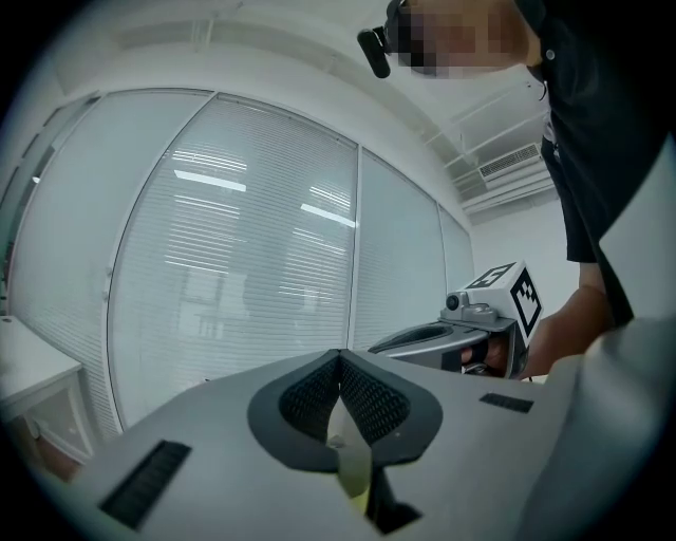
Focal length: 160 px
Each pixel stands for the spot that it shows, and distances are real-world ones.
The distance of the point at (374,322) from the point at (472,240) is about 101.1in.
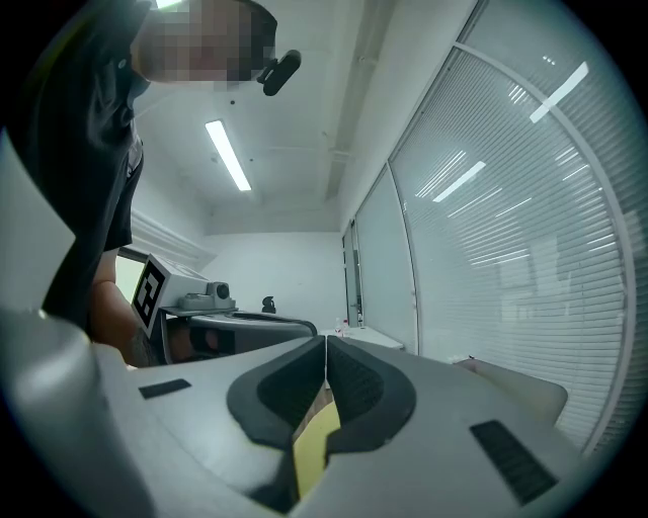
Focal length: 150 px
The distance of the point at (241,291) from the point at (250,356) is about 127.0in.
